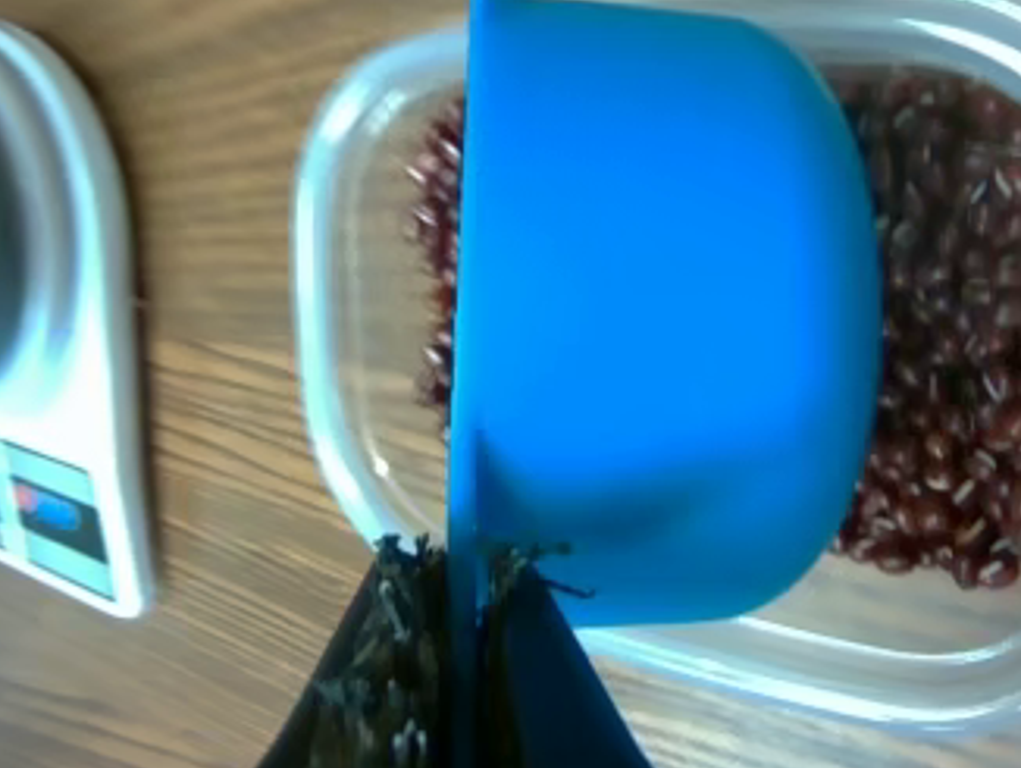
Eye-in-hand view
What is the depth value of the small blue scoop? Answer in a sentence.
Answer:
The camera is 11.0 cm from the small blue scoop.
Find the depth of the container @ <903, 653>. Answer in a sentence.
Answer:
It's roughly 16.8 cm from the lens.
